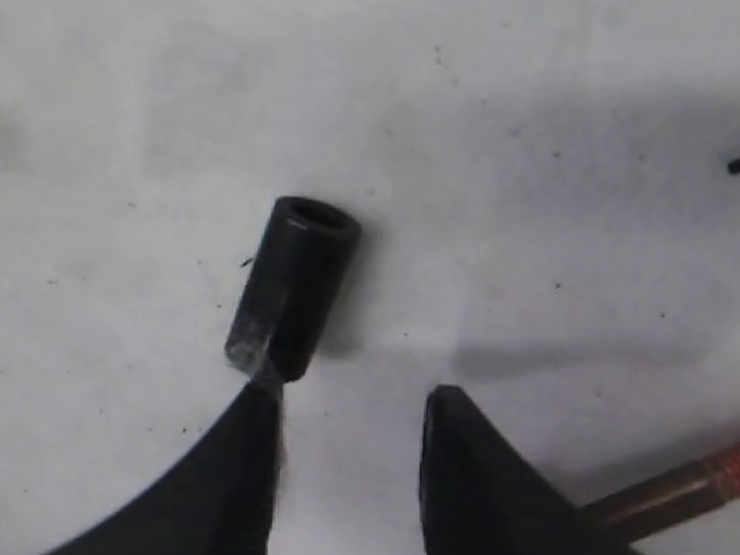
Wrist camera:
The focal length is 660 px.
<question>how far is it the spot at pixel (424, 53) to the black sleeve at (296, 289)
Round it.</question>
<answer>5 centimeters</answer>
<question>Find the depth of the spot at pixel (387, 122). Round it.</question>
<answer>13 centimeters</answer>
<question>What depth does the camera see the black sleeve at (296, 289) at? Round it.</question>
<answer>12 centimeters</answer>
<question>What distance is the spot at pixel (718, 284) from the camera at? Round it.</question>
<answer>13 centimeters</answer>
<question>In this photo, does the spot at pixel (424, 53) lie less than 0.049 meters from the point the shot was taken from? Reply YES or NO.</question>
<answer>NO</answer>
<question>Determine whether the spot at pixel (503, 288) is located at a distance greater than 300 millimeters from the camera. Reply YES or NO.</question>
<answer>NO</answer>
